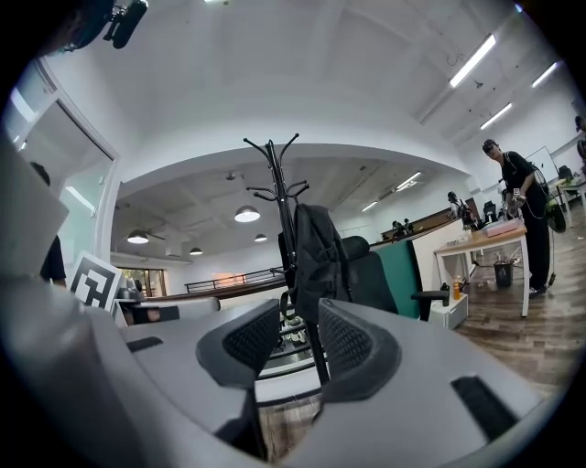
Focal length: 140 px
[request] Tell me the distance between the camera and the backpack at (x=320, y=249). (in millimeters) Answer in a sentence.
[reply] From the lens, the backpack at (x=320, y=249) is about 417 millimeters away.
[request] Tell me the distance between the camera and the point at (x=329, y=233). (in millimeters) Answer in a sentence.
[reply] From the lens, the point at (x=329, y=233) is about 438 millimeters away.
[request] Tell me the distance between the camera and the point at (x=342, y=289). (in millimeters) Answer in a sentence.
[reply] From the lens, the point at (x=342, y=289) is about 392 millimeters away.
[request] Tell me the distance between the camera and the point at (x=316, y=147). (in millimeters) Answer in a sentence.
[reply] From the lens, the point at (x=316, y=147) is about 1274 millimeters away.
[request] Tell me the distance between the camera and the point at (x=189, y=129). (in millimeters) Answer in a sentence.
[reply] From the lens, the point at (x=189, y=129) is about 1019 millimeters away.
